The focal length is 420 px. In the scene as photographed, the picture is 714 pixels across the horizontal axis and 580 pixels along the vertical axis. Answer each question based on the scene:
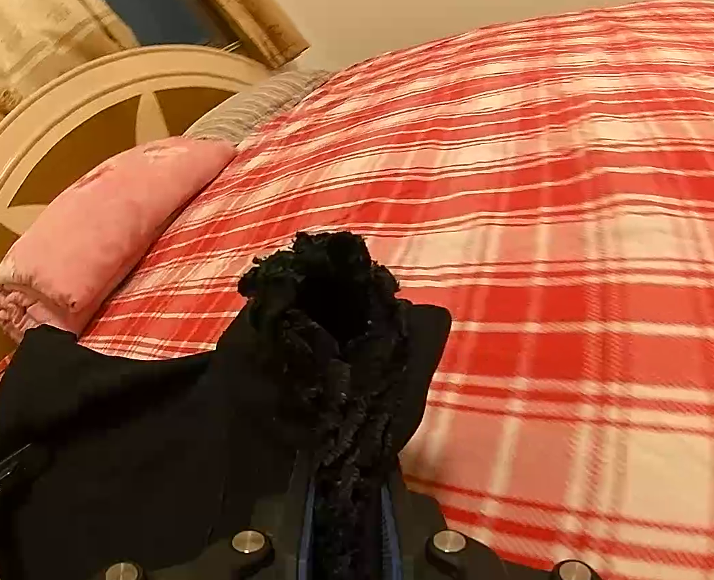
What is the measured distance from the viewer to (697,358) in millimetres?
156

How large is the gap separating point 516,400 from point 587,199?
18.2 centimetres

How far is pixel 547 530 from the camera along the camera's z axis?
0.140 meters

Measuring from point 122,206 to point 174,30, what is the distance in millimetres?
1165

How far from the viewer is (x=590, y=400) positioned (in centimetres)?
17.5

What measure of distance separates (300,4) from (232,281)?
172.4 centimetres

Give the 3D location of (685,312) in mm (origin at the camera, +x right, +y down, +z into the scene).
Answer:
(182, 4, 177)

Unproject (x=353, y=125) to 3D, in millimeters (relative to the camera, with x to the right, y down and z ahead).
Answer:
(-4, -287, 682)

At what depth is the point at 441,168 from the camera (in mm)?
424

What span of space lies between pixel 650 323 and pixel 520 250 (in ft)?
0.370

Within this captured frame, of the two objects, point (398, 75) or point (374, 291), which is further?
point (398, 75)

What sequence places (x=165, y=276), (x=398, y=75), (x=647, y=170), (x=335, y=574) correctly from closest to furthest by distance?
(x=335, y=574) → (x=647, y=170) → (x=165, y=276) → (x=398, y=75)

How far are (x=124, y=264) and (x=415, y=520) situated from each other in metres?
0.736

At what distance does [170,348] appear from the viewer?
16.11 inches

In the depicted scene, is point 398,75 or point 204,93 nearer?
point 398,75

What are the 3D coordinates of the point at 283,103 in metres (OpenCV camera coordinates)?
(-0.205, -0.552, 1.121)

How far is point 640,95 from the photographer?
0.361 metres

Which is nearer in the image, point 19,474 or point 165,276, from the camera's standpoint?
point 19,474

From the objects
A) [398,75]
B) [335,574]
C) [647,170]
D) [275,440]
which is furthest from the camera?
[398,75]

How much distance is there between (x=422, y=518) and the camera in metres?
0.079

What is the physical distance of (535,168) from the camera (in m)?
0.347

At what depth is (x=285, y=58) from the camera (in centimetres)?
159.7
